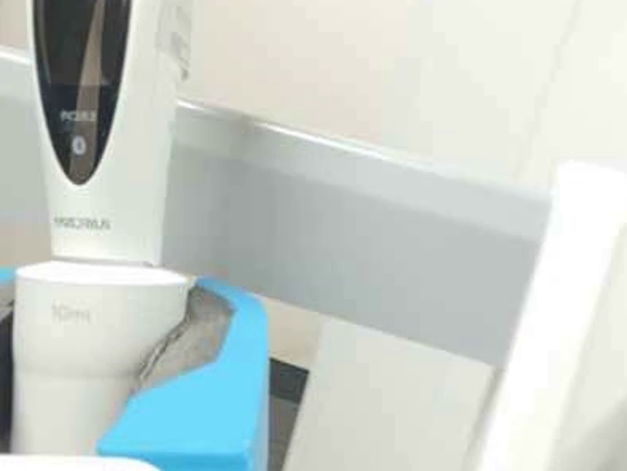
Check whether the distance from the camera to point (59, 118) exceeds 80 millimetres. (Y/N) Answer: Y
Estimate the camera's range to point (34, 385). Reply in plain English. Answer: Point (34, 385) is at a depth of 111 millimetres.
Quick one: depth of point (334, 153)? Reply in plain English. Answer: The range from the camera to point (334, 153) is 206 millimetres.
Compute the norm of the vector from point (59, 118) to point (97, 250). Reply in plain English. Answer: Point (59, 118) and point (97, 250) are 22 millimetres apart.
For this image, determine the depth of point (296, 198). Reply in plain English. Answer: Point (296, 198) has a depth from the camera of 210 millimetres.
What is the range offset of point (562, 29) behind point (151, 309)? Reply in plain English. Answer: Point (562, 29) is farther from the camera than point (151, 309) by 189 millimetres.
